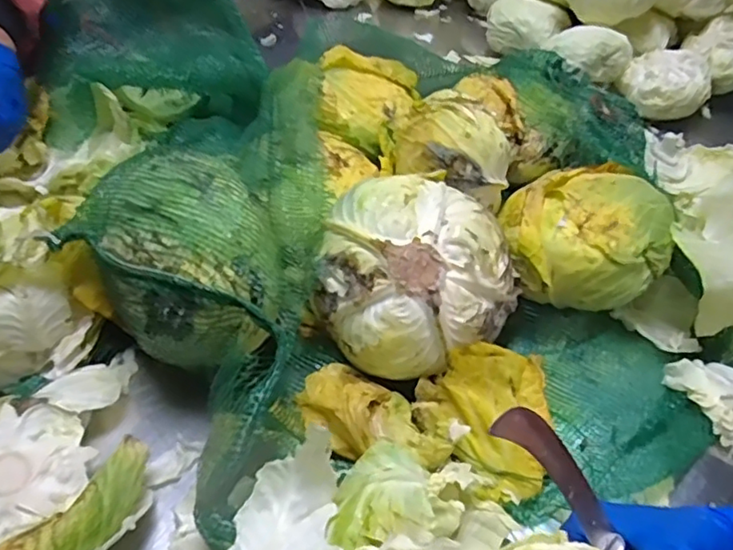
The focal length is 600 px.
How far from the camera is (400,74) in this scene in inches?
33.10

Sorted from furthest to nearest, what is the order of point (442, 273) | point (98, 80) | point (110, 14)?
point (110, 14) > point (98, 80) > point (442, 273)

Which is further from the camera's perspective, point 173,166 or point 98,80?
point 98,80

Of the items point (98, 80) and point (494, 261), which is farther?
point (98, 80)

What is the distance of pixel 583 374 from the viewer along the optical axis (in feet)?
1.942

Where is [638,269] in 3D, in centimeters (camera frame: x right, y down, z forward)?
(26.4, -0.5, 56.1)

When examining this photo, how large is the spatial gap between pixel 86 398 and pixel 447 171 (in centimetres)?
41.3

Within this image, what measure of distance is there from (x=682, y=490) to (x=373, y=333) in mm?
323

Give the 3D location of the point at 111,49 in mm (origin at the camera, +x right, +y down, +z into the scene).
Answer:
(-370, -330, 908)

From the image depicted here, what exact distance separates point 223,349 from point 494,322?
24.6 centimetres

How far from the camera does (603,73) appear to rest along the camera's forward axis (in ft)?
3.166

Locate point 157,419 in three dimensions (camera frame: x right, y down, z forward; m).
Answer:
(-0.199, 0.138, 0.590)

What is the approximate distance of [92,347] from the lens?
61.4cm

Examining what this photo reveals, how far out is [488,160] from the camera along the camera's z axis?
63.7cm

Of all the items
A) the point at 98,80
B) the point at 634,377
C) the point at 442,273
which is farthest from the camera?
the point at 98,80

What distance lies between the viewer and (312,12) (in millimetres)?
1332

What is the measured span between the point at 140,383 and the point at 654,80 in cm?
87.1

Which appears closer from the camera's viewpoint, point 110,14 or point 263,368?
point 263,368

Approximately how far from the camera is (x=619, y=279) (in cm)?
56.3

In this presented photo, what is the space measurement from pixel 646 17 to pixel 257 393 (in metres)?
1.008

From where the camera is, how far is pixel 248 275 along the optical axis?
1.669ft

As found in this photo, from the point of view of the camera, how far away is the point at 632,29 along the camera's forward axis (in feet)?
3.475

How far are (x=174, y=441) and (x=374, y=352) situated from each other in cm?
20.5
